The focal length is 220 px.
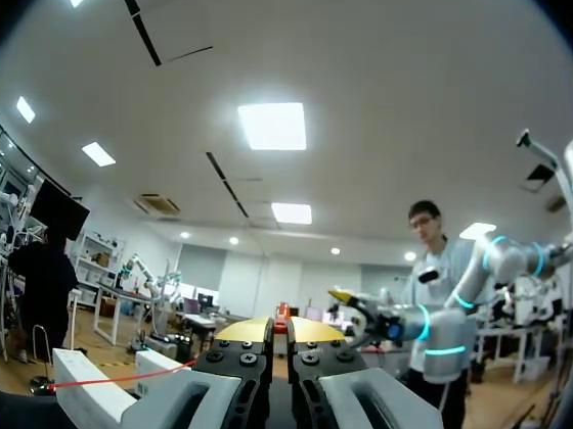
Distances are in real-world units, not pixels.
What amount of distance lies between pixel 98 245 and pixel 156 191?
184.1 centimetres

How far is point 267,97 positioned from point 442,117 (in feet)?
5.319

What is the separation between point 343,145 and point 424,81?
108.2 centimetres

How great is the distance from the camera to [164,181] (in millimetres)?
3085

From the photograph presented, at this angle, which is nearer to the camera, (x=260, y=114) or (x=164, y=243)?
(x=260, y=114)

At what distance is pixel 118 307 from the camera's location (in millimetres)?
2007

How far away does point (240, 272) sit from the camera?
518.8 centimetres

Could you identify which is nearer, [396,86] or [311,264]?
[396,86]

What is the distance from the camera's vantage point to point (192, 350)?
8.082ft

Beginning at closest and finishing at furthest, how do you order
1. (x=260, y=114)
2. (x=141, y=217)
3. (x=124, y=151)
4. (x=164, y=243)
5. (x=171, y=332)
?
(x=260, y=114), (x=124, y=151), (x=171, y=332), (x=141, y=217), (x=164, y=243)

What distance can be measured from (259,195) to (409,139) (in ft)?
7.188

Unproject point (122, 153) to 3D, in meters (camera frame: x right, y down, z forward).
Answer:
(-2.455, -0.954, 2.480)

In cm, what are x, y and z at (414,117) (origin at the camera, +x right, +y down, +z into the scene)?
(117.3, -90.1, 159.3)

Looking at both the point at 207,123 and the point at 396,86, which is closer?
the point at 396,86

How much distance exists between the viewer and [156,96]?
1653 mm

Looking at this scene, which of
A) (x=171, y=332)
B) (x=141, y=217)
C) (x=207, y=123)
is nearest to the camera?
(x=207, y=123)

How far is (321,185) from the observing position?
9.121ft

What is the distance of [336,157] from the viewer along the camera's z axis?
90.03 inches

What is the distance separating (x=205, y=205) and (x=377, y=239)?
3.316 meters

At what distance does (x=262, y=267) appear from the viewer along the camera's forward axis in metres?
5.194

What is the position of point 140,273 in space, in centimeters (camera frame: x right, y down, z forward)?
(-365.7, 143.2, 439.9)

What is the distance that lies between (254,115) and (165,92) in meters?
0.945

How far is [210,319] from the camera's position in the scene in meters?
2.425
